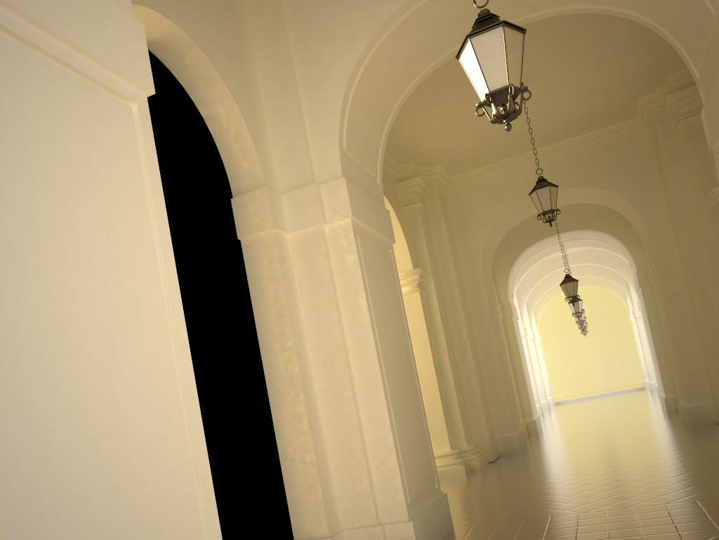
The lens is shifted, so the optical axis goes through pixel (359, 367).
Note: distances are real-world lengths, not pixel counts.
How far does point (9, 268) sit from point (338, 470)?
14.2 ft

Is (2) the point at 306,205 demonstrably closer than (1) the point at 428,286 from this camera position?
Yes

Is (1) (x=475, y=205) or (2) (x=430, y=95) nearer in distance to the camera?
(2) (x=430, y=95)

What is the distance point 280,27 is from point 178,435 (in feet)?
17.2

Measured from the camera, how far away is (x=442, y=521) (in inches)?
278

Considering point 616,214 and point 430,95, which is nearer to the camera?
point 430,95

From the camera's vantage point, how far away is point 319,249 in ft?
21.0

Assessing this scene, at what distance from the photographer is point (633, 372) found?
123 ft

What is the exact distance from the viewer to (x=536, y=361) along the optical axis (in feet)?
101

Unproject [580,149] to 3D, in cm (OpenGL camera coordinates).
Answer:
(486, 481, -1353)

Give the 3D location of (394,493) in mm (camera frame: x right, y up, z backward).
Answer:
(358, -1261, -6211)

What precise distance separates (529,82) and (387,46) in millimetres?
4998

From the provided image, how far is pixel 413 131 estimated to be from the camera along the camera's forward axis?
11.6m

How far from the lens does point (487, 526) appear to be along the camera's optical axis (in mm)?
7138

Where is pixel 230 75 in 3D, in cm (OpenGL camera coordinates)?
(-127, 289, -607)

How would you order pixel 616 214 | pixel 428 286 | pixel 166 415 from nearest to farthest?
1. pixel 166 415
2. pixel 428 286
3. pixel 616 214

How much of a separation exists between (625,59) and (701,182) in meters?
2.63

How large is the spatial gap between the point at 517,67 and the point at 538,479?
7.01m

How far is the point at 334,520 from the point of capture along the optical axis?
6.21 meters

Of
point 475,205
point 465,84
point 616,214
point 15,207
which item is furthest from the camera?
point 616,214

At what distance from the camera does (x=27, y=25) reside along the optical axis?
9.04ft

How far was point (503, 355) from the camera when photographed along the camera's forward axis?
1495 centimetres

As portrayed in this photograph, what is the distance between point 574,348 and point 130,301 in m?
38.7
